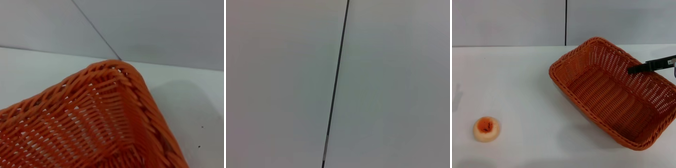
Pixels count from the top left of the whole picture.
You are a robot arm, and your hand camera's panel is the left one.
1. Which one is more distant from the lens: point (14, 70) or point (197, 13)? Reply in plain English.
I'd go with point (14, 70).
2. How far is point (130, 35) away from point (187, 36), in millimeters? Reply in plain English.
roughly 65 millimeters
3. depth from camera for point (211, 1)
In millimeters, please. Reply in plain English.
251 millimeters from the camera.
4. Say the depth of point (72, 68). In millimeters, please. Reply in plain English.
415 millimeters, roughly.
5. Depth comparison between point (223, 1) and point (130, 35): which is farther? Reply in plain English.
Point (130, 35) is more distant.
6. From this vantage point, how far off is point (187, 36), in millimeters? Reply in plain English.
Approximately 301 millimeters.
